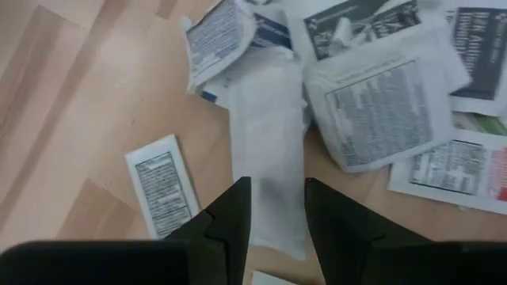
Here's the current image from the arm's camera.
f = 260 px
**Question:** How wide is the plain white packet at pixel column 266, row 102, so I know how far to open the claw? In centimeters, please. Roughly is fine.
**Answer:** 3cm

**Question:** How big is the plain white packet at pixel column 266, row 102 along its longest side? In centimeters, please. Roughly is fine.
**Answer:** 9cm

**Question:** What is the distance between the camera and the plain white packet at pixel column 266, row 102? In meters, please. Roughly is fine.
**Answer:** 0.11m

